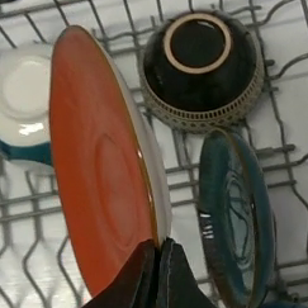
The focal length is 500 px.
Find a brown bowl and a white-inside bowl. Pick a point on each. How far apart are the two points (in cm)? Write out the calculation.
Brown bowl: at (199, 63), depth ≈ 39.5 cm
White-inside bowl: at (20, 96), depth ≈ 39.9 cm
Offset in the image plane ≈ 14.5 cm
Depth offset = 39.9 - 39.5 = 0.4 cm
Total distance = √(offset in the image plane² + depth offset²) = √(14.5² + 0.4²) = 14.5 cm
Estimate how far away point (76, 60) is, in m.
0.185
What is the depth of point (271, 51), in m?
0.471
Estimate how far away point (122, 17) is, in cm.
48.7
